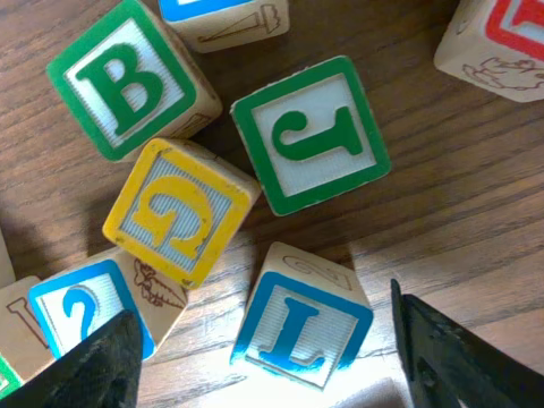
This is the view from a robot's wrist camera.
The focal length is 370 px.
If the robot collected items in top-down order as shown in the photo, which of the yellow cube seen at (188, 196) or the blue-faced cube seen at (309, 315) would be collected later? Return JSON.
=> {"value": "the blue-faced cube"}
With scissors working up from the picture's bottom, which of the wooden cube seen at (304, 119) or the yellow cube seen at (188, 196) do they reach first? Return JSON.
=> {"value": "the yellow cube"}
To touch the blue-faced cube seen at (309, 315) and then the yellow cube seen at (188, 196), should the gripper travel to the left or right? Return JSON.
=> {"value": "left"}
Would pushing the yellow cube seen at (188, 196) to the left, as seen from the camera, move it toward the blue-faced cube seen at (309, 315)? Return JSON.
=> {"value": "no"}
